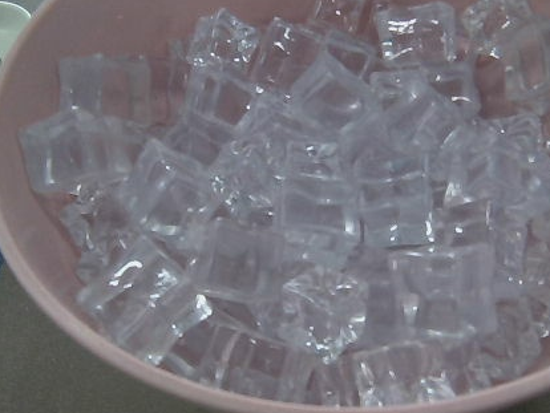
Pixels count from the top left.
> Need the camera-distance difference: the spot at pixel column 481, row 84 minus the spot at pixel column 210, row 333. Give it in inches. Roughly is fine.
3
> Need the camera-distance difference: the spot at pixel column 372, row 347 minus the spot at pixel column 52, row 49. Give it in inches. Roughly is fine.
-2
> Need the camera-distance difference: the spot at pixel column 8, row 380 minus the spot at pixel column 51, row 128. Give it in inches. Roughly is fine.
2
